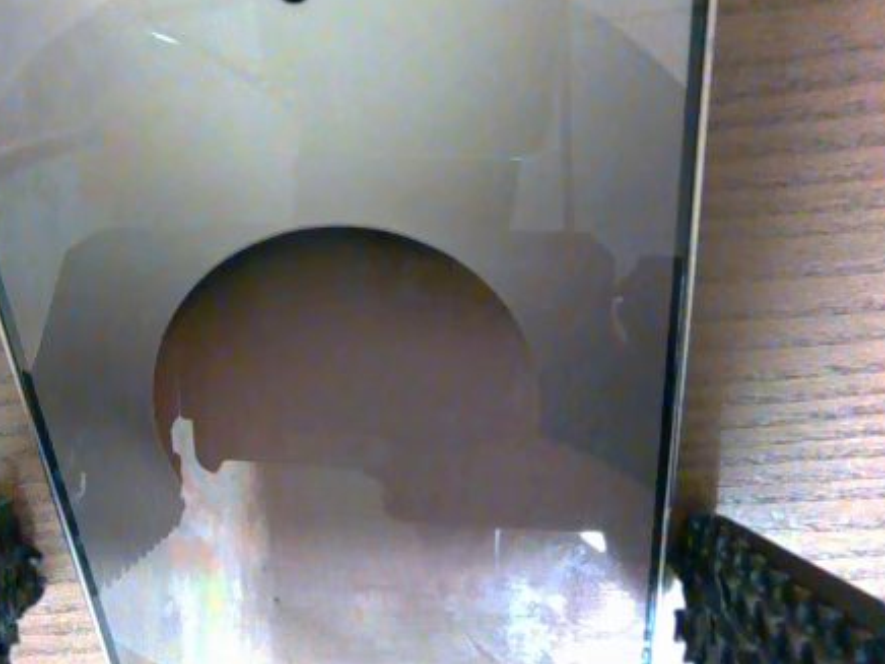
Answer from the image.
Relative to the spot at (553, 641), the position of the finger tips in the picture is higher.
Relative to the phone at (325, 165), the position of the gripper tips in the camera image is lower.
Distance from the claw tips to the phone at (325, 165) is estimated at 5.6cm.
